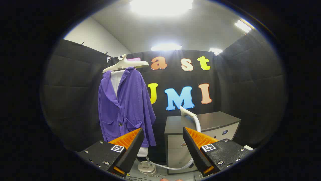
In the real scene, the white panel located at (116, 81) and the purple jacket located at (128, 105) are separated by 20.3 cm, point to point.
The scene depth at the dark-topped cabinet located at (220, 120) is 42.7 cm.
Between the dark-topped cabinet located at (220, 120) and the white hose located at (198, 123), the distance is 18.8 cm.
The image puts the white hose located at (198, 123) at a depth of 41.8 cm.
